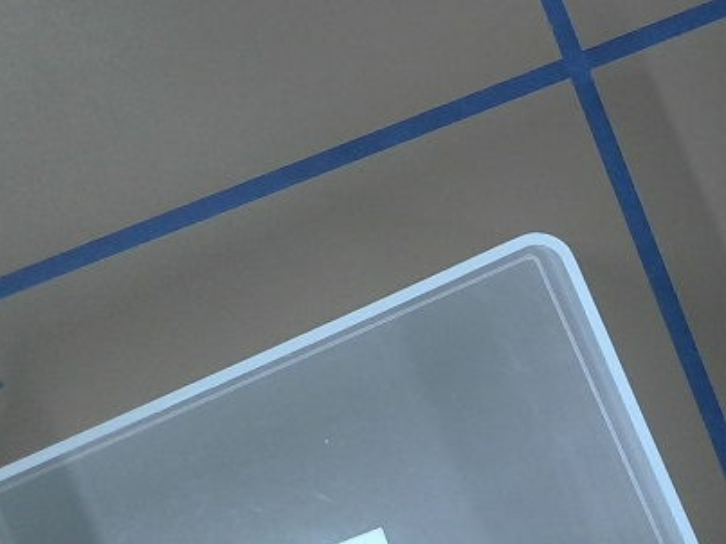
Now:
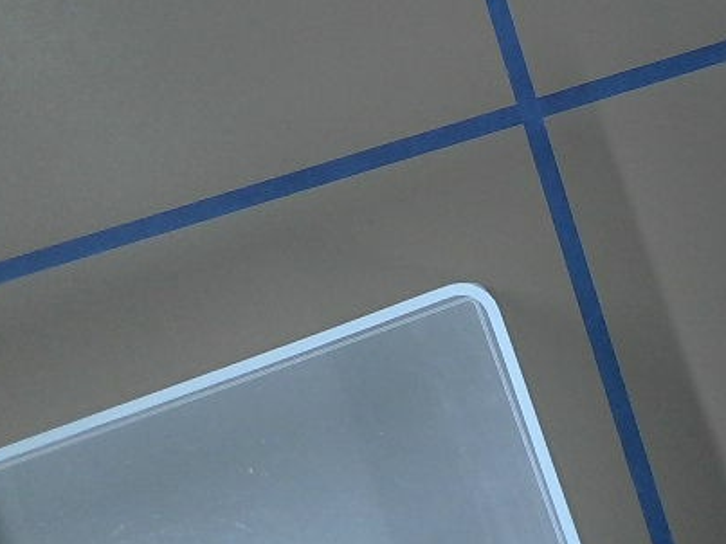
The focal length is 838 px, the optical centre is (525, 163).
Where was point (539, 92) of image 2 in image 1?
[584, 45]
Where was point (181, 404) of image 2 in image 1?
[251, 381]
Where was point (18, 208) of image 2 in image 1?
[73, 198]
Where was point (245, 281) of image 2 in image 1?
[305, 255]
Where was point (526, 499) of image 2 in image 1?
[601, 451]
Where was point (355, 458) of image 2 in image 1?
[428, 422]
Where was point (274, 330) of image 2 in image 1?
[338, 301]
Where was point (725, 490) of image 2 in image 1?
out of view
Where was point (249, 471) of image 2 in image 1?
[324, 441]
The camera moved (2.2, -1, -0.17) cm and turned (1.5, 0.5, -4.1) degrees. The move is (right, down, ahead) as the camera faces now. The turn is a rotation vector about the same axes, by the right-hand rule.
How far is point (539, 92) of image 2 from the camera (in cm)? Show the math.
In image 1: (584, 45)
Lens distortion: small
With the camera's turn undone = (584, 45) rotated by (-1.5, -0.5, 4.1) degrees = (584, 72)
Shift in x = 584 - 539 = 45 px
Pixels from centre = 584 - 525 = 59 px
Depth = (focal length × move right - pixels from centre × move ahead) / shift = (838 × 2.2 - 59 × (-0.17)) / 45 = (1843.6 - (-10.03)) / 45 = 1853.63 / 45 = 41.2 cm
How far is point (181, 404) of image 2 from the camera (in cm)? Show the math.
In image 1: (251, 381)
Lens distortion: small
With the camera's turn undone = (251, 381) rotated by (-1.5, -0.5, 4.1) degrees = (225, 385)
Shift in x = 225 - 181 = 44 px
Pixels from centre = 225 - 525 = -300 px
Depth = (focal length × move right - pixels from centre × move ahead) / shift = (838 × 2.2 - (-300) × (-0.17)) / 44 = (1843.6 - 51) / 44 = 1792.6 / 44 = 40.7 cm
